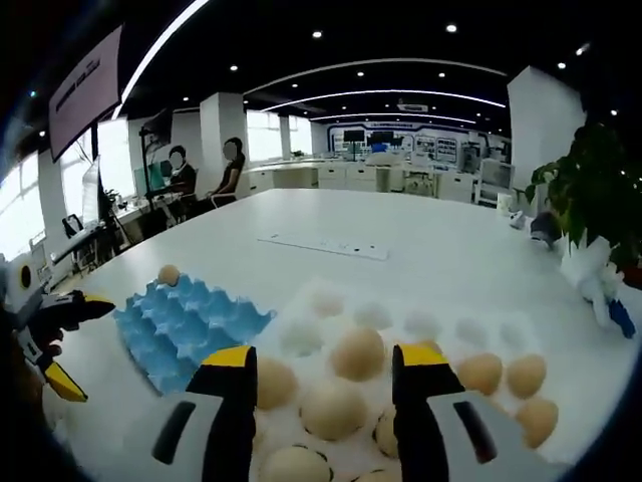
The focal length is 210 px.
**Question:** Find how much deeper the white foam tray @ (472, 330) is than the smooth tan egg @ (359, 352) in this image. Use cm. Answer in JSON.
**Answer:** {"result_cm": 2.1}

**Question:** Please tell me the depth of the spot at pixel (445, 301) as seen from the camera. Use cm. Answer in JSON.
**Answer:** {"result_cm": 25.2}

**Question:** delta depth the spot at pixel (457, 118) vs the spot at pixel (226, 229) in cm? Answer in JSON.
**Answer:** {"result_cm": 403.1}

